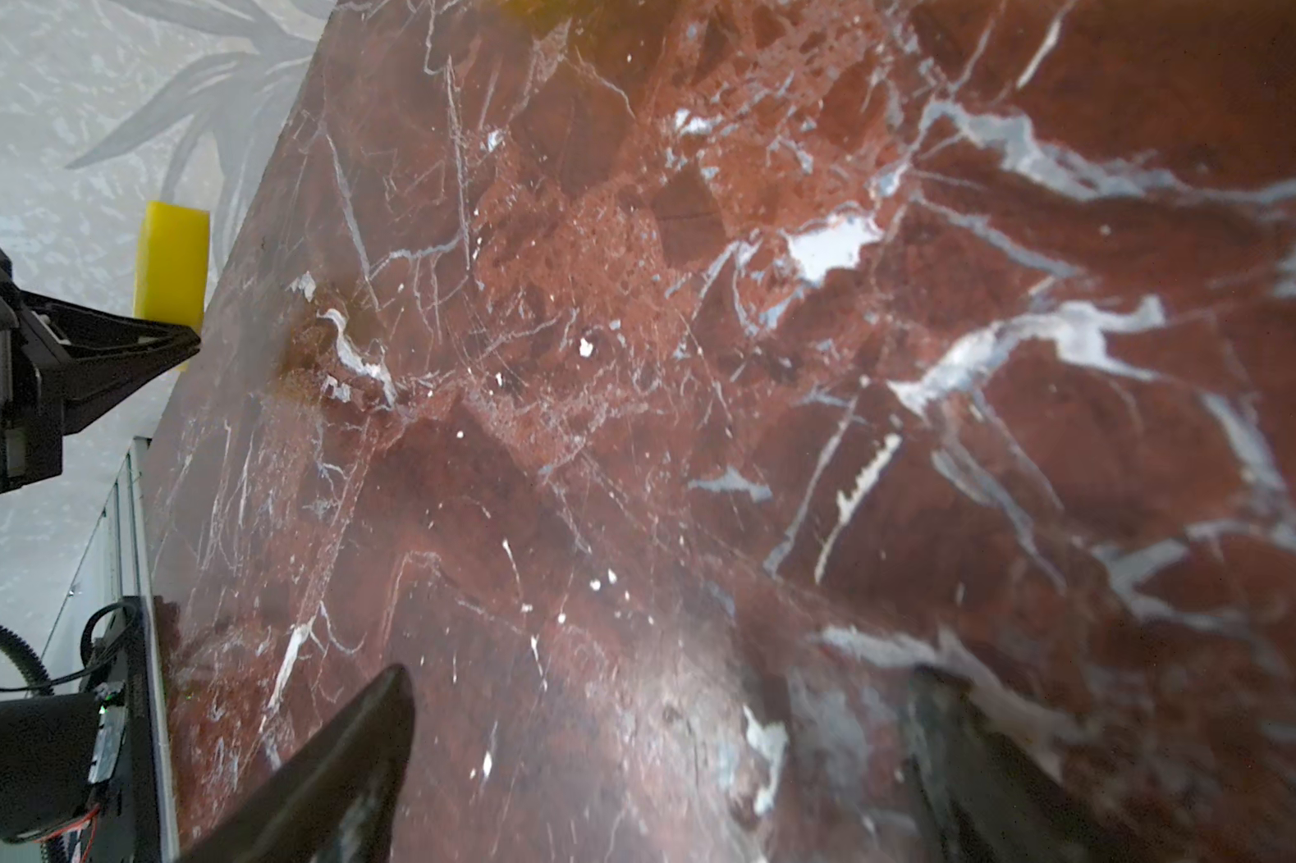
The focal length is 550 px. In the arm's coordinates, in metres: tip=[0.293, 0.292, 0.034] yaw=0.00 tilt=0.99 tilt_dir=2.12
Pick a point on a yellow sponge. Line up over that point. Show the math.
Yellow sponge: pixel (176, 229)
Going straight down, the gripper lands at: (738, 667)
Offset right in the image ≈ -0.348 m
Offset up in the image ≈ 0.210 m
Image right, in the arm's axes = (cos(yaw), sin(yaw)) = (cos(0.00), sin(0.00)) = (1.000, 0.000)
Image up, in the arm's axes = (-sin(yaw), cos(yaw)) = (0.000, 1.000)
Move = offset right × image right + offset up × image up = -0.348 × (1.000, 0.000) + 0.210 × (0.000, 1.000) = (-0.348, 0.210) m
New position = tip + move = (0.293, 0.292) + (-0.348, 0.210) = (-0.055, 0.502) m
Length of the move = √((-0.348)² + 0.210²) = 0.406 m
Already lined up (within 0.02 m)? 0.406 ≥ 0.02, so no
